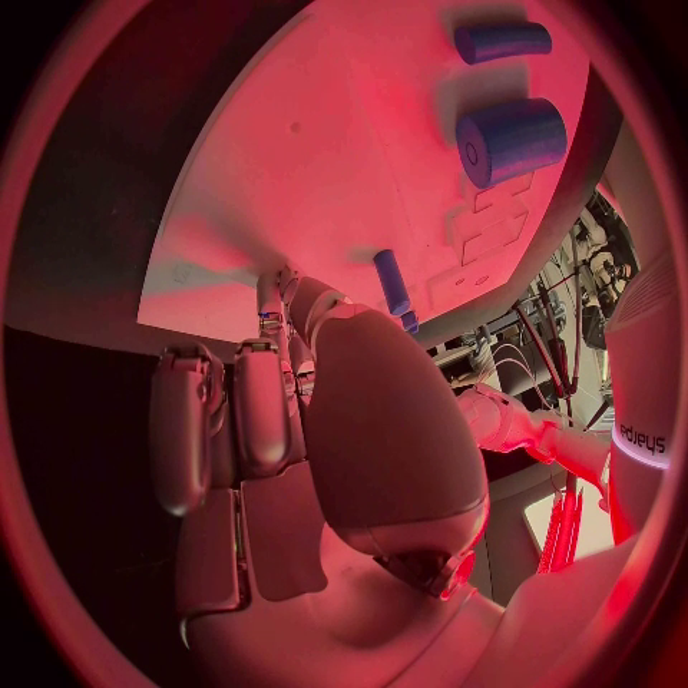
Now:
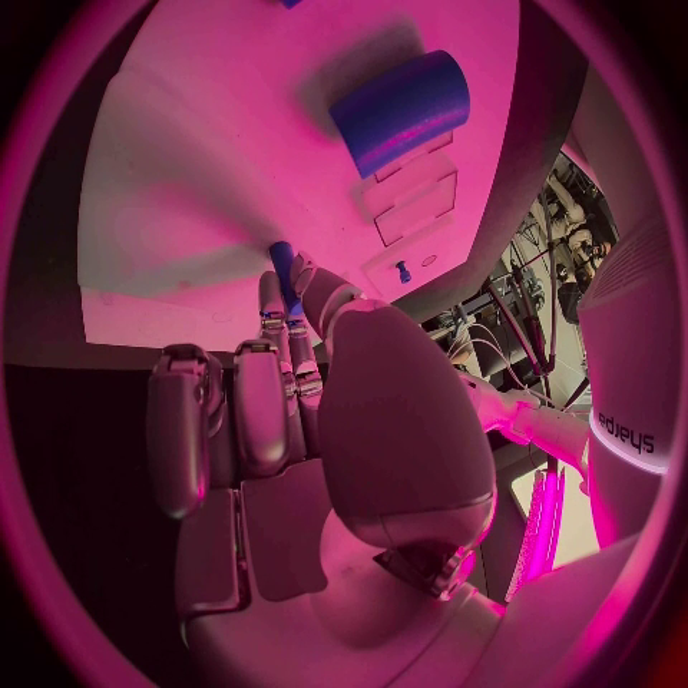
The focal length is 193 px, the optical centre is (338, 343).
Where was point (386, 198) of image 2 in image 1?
[476, 226]
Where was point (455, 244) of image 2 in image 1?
[503, 267]
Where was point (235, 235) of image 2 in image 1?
[341, 233]
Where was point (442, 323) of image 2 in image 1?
[463, 341]
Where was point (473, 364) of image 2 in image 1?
[495, 383]
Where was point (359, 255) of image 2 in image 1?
[431, 271]
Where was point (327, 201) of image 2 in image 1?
[427, 219]
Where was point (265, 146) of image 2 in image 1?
[401, 158]
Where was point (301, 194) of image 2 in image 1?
[411, 208]
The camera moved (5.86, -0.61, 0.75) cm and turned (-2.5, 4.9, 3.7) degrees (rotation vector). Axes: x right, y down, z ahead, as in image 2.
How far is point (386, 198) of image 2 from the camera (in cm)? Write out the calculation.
Match in image 1: (476, 226)
Lens distortion: too large to triangulate
Estimated depth: about 11.2 cm
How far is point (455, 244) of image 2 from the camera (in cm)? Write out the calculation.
Match in image 1: (503, 267)
Lens distortion: too large to triangulate
Estimated depth: about 22.3 cm
